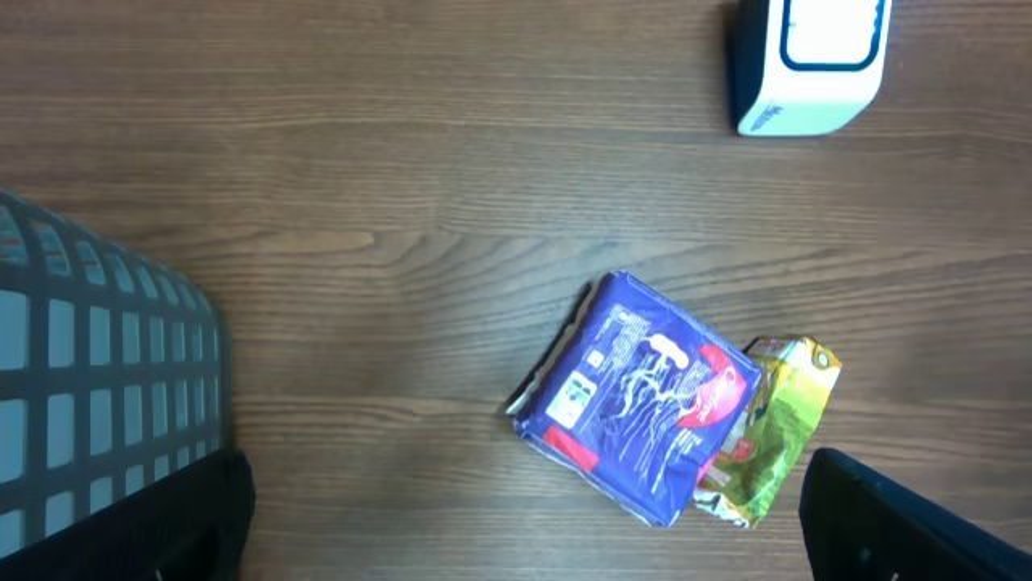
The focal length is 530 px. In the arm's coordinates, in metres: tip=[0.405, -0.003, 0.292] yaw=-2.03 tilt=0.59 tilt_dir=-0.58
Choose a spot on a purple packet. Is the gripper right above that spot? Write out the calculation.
Purple packet: pixel (629, 405)
Spot straight below the gripper: (485, 390)
Error right in the image ≈ 0.092 m
Error up in the image ≈ -0.006 m
Image right, in the arm's axes = (cos(yaw), sin(yaw)) = (cos(-2.03), sin(-2.03)) = (-0.443, -0.896)
Image up, in the arm's axes = (-sin(yaw), cos(yaw)) = (0.896, -0.443)
Move = error right × image right + error up × image up = 0.092 × (-0.443, -0.896) + (-0.006) × (0.896, -0.443) = (-0.046, -0.080) m
New position = tip + move = (0.405, -0.003) + (-0.046, -0.080) = (0.359, -0.083) m
Distance to move = √((-0.046)² + (-0.080)²) = 0.092 m
Lined up (within 0.02 m)? 0.092 ≥ 0.02, so no
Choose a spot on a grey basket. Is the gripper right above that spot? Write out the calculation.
Grey basket: pixel (113, 331)
Spot straight below the gripper: (485, 390)
Error right in the image ≈ -0.169 m
Error up in the image ≈ 0.033 m
Image right, in the arm's axes = (cos(yaw), sin(yaw)) = (cos(-2.03), sin(-2.03)) = (-0.443, -0.896)
Image up, in the arm's axes = (-sin(yaw), cos(yaw)) = (0.896, -0.443)
Move = error right × image right + error up × image up = -0.169 × (-0.443, -0.896) + 0.033 × (0.896, -0.443) = (0.104, 0.137) m
New position = tip + move = (0.405, -0.003) + (0.104, 0.137) = (0.509, 0.134) m
Distance to move = √(0.104² + 0.137²) = 0.172 m
Lined up (within 0.02 m)? 0.172 ≥ 0.02, so no
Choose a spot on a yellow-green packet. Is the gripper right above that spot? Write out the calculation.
Yellow-green packet: pixel (779, 420)
Spot straight below the gripper: (485, 390)
Error right in the image ≈ 0.197 m
Error up in the image ≈ -0.015 m
Image right, in the arm's axes = (cos(yaw), sin(yaw)) = (cos(-2.03), sin(-2.03)) = (-0.443, -0.896)
Image up, in the arm's axes = (-sin(yaw), cos(yaw)) = (0.896, -0.443)
Move = error right × image right + error up × image up = 0.197 × (-0.443, -0.896) + (-0.015) × (0.896, -0.443) = (-0.101, -0.170) m
New position = tip + move = (0.405, -0.003) + (-0.101, -0.170) = (0.304, -0.173) m
Distance to move = √((-0.101)² + (-0.170)²) = 0.198 m
Lined up (within 0.02 m)? 0.198 ≥ 0.02, so no
